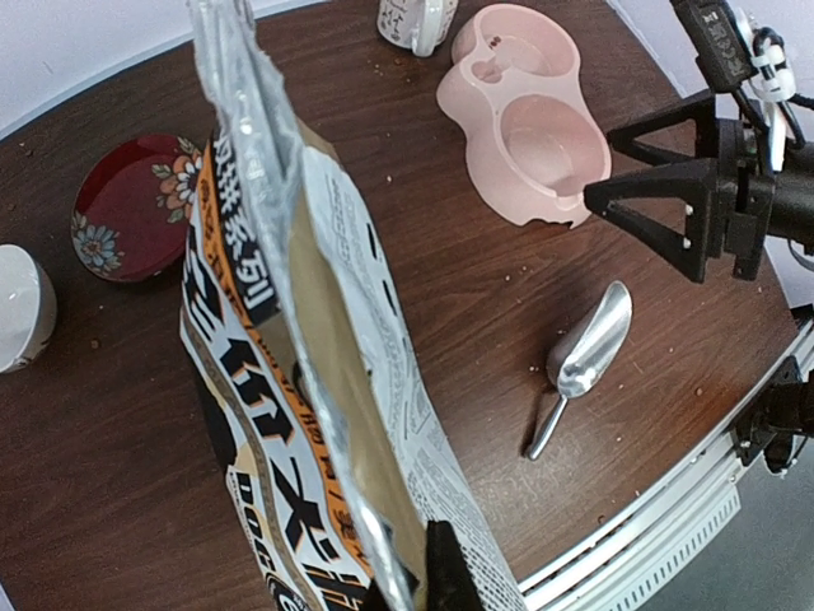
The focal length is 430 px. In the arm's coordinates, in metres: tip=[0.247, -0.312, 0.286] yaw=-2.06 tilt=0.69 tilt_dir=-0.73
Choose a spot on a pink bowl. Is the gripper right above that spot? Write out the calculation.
Pink bowl: at (510, 89)
Going straight down, the gripper lands at: (361, 456)
Offset right in the image ≈ 0.134 m
Offset up in the image ≈ 0.358 m
Image right, in the arm's axes = (cos(yaw), sin(yaw)) = (cos(-2.06), sin(-2.06)) = (-0.470, -0.883)
Image up, in the arm's axes = (-sin(yaw), cos(yaw)) = (0.883, -0.470)
Move = offset right × image right + offset up × image up = 0.134 × (-0.470, -0.883) + 0.358 × (0.883, -0.470) = (0.253, -0.287) m
Goal = tip + move = (0.247, -0.312) + (0.253, -0.287) = (0.500, -0.599) m
Distance to move = √(0.253² + (-0.287)²) = 0.383 m
Lined up (within 0.02 m)? 0.383 ≥ 0.02, so no
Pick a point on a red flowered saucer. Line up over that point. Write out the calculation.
Red flowered saucer: at (134, 204)
Going straight down, the gripper lands at: (361, 456)
Offset right in the image ≈ -0.239 m
Offset up in the image ≈ 0.221 m
Image right, in the arm's axes = (cos(yaw), sin(yaw)) = (cos(-2.06), sin(-2.06)) = (-0.470, -0.883)
Image up, in the arm's axes = (-sin(yaw), cos(yaw)) = (0.883, -0.470)
Move = offset right × image right + offset up × image up = -0.239 × (-0.470, -0.883) + 0.221 × (0.883, -0.470) = (0.307, 0.107) m
Goal = tip + move = (0.247, -0.312) + (0.307, 0.107) = (0.554, -0.205) m
Distance to move = √(0.307² + 0.107²) = 0.325 m
Lined up already (within 0.02 m)? 0.325 ≥ 0.02, so no
